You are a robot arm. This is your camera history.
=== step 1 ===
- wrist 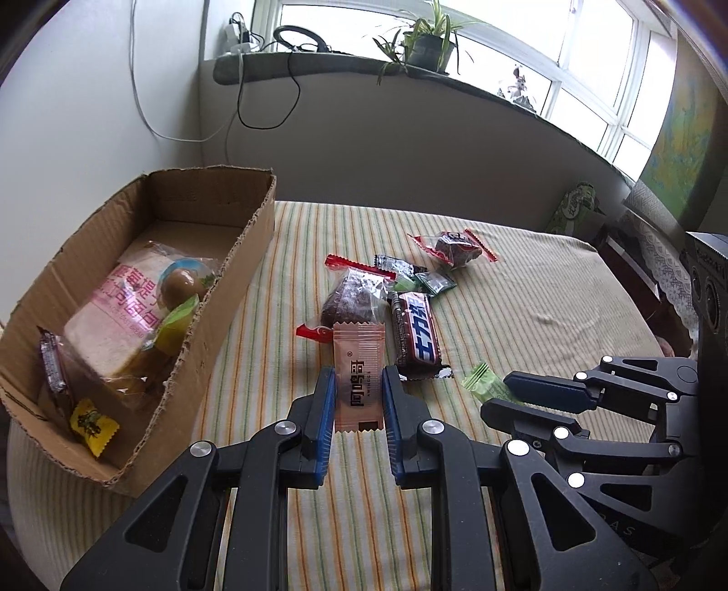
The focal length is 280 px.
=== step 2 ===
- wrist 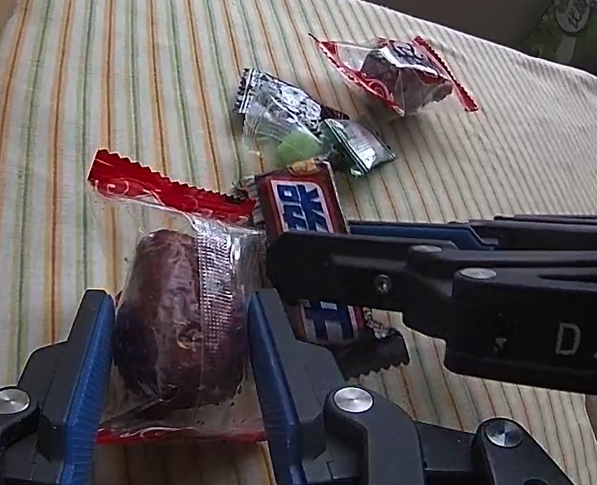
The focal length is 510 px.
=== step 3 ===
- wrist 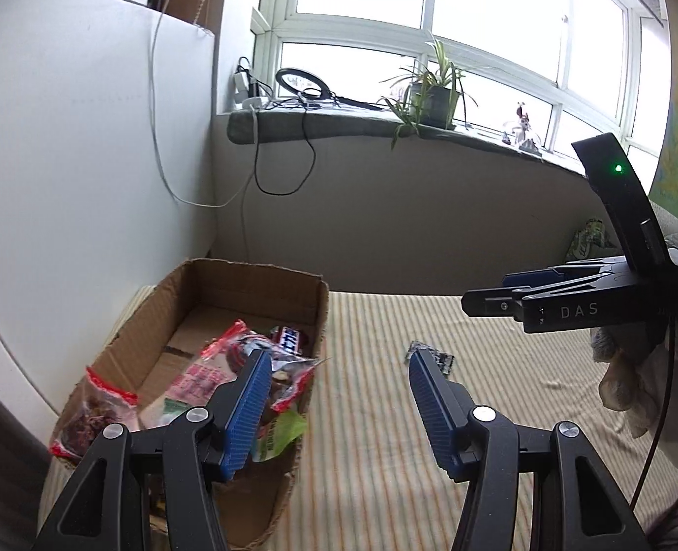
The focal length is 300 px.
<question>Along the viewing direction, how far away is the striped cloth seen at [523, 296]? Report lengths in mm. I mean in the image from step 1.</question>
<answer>265</answer>
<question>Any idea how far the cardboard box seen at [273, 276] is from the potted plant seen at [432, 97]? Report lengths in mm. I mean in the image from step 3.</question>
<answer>586</answer>
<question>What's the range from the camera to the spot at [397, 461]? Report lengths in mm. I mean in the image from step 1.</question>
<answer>71</answer>
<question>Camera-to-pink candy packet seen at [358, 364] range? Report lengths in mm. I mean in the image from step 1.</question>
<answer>114</answer>
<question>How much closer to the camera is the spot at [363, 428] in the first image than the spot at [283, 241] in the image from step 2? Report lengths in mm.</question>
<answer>32</answer>
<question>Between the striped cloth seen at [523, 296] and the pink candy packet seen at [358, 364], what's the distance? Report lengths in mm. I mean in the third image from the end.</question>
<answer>235</answer>
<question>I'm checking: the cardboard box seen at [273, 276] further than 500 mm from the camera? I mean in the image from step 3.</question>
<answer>No.</answer>
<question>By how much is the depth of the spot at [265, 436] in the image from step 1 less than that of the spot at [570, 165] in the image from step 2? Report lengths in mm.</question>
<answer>244</answer>
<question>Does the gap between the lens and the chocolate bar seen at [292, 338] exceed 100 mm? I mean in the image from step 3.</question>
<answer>Yes.</answer>
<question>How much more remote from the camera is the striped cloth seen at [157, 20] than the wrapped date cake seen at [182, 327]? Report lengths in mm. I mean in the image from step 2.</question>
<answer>92</answer>
